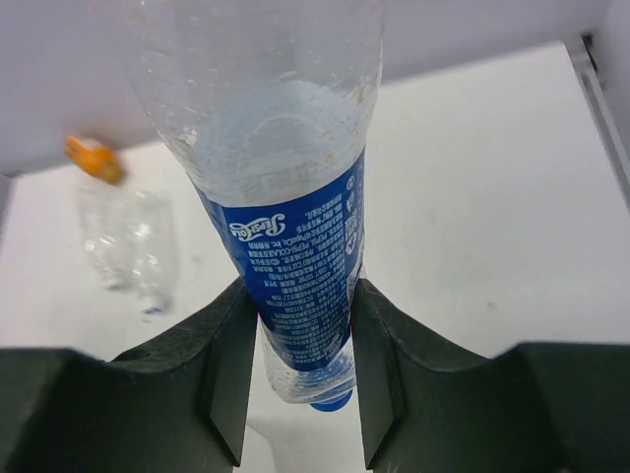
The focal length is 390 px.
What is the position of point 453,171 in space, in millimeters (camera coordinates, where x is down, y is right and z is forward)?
(-92, 204, 562)

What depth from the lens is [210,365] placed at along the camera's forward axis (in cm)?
7.7

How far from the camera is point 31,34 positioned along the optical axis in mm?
541

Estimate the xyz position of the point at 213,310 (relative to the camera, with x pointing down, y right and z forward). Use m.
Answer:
(0.020, -0.027, 0.103)

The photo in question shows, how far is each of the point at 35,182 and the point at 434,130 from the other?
2.726 feet

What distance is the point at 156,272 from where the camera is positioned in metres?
0.661

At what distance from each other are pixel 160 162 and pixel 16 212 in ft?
1.202

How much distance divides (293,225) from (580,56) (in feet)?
2.246

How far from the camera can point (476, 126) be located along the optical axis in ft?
1.884

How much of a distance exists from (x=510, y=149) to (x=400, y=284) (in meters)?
0.250

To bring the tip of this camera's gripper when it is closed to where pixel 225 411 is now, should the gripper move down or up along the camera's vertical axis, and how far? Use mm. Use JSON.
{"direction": "down", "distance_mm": 23}

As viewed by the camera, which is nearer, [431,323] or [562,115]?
[431,323]

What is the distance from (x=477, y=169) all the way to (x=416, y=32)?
0.225m

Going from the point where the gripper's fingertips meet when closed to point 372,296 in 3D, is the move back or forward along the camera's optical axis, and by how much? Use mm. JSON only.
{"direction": "back", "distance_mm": 32}

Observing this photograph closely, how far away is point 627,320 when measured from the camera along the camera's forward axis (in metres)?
0.439

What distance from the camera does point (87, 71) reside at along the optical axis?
23.85 inches

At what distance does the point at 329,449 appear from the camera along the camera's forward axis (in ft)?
1.597

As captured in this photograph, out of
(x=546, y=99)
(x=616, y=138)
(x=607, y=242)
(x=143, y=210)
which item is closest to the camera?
(x=607, y=242)

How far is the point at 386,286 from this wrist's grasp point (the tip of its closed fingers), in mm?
403

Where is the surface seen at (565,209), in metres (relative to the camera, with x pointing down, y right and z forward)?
(-0.034, 0.328, 0.499)

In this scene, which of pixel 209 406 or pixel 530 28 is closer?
pixel 209 406

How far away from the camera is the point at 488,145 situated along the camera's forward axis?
559 millimetres

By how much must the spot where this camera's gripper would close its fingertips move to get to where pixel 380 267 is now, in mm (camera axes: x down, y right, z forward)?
(27, 98, 398)

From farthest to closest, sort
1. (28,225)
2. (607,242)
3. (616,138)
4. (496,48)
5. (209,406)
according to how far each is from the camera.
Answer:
1. (28,225)
2. (496,48)
3. (616,138)
4. (607,242)
5. (209,406)

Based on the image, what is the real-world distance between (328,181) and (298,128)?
0.047 ft

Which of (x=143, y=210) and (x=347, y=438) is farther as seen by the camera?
(x=143, y=210)

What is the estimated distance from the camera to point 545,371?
0.108ft
